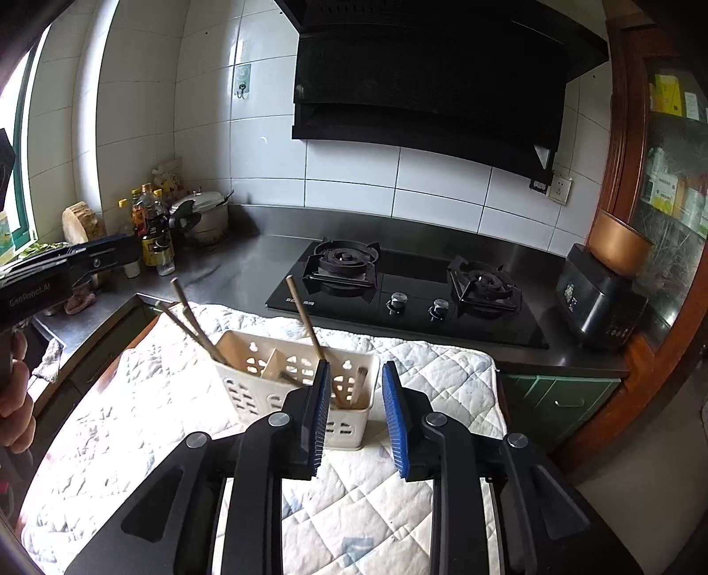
Question: What is the distance between the camera and the surface at (314, 261), in centimetres? Answer in a sentence.
Answer: The surface at (314, 261) lies at roughly 77.0 cm from the camera.

Question: How far is the surface at (506, 379) from where the picture was taken, in centimetres? Answer in a sentence.
Answer: From the lens, the surface at (506, 379) is about 57.0 cm away.

Question: Depth estimate for the surface at (504, 105), please. Answer in centimetres. Answer in a sentence.
Answer: The camera's distance to the surface at (504, 105) comes out to 58.4 cm.

Question: What's farther from the viewpoint: the surface at (436, 119) or the surface at (196, 120)? Answer in a sentence.
Answer: From the camera's viewpoint, the farther of the surface at (436, 119) and the surface at (196, 120) is the surface at (196, 120).

Question: Give the 3D distance separating the surface at (504, 105) and the surface at (314, 261). Answer in centimetres. Answer in a sentence.
Answer: The Euclidean distance from the surface at (504, 105) to the surface at (314, 261) measures 78.5 cm.

